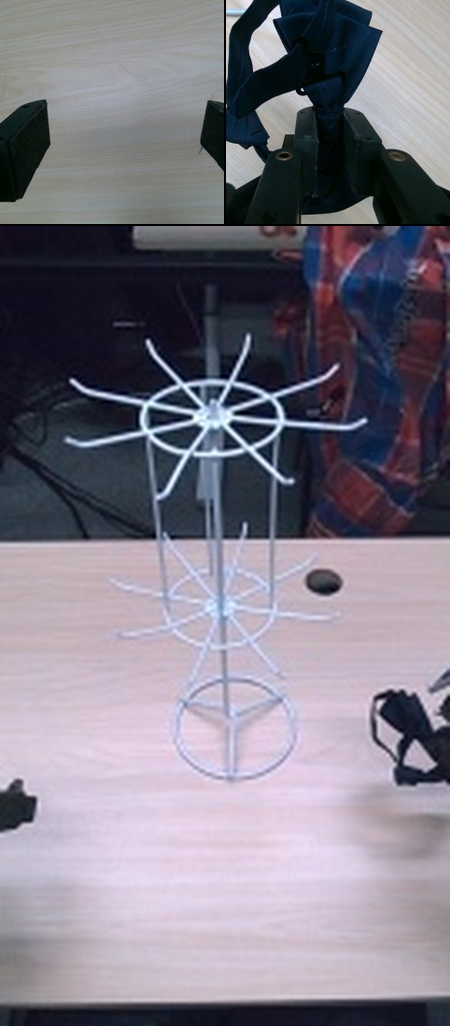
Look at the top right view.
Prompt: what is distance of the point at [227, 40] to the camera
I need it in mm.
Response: 191 mm

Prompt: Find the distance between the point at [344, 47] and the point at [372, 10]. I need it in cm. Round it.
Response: 17 cm

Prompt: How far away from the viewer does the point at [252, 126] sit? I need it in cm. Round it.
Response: 9 cm

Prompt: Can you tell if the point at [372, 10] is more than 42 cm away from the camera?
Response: no

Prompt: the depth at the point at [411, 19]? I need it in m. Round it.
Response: 0.24 m

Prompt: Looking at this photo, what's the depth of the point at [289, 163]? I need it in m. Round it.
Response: 0.07 m

